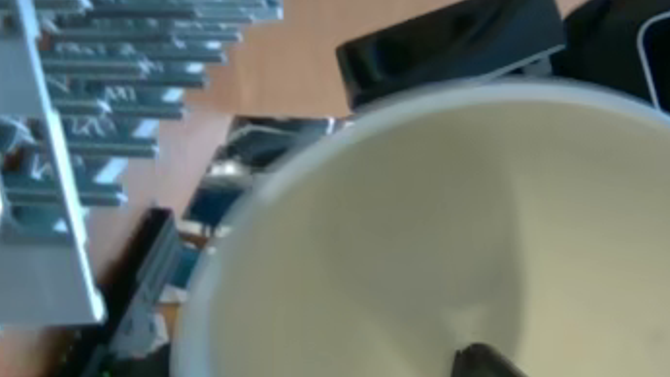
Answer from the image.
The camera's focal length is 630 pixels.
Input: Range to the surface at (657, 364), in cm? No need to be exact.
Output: In camera coordinates, the surface at (657, 364) has a depth of 12 centimeters.
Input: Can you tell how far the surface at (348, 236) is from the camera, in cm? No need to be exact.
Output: Measured from the camera, the surface at (348, 236) is 11 centimeters away.
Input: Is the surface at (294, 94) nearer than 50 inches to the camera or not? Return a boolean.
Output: true
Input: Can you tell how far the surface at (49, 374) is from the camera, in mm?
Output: The z-distance from the camera to the surface at (49, 374) is 446 millimeters.
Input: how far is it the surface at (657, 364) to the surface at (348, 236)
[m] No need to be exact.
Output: Measured in 3D, the distance from the surface at (657, 364) to the surface at (348, 236) is 0.06 meters.
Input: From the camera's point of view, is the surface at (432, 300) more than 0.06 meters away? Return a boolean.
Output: true
